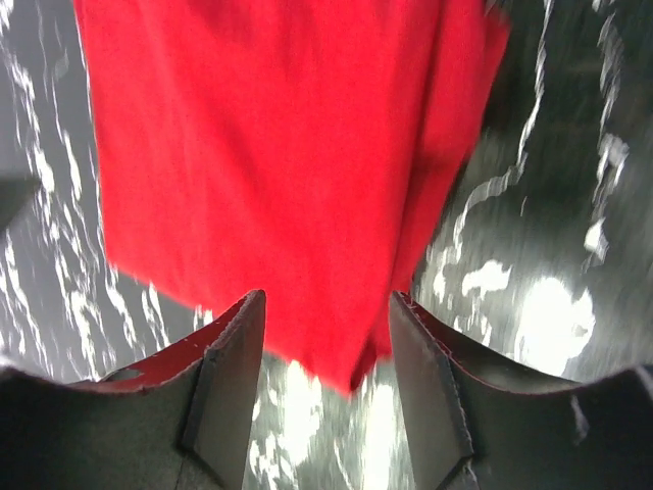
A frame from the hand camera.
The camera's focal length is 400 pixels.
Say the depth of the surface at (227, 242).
~23.9 cm
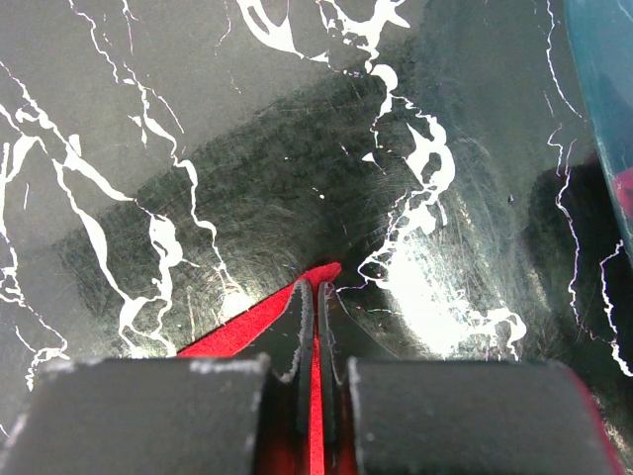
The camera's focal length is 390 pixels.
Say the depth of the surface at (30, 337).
~16.4 cm
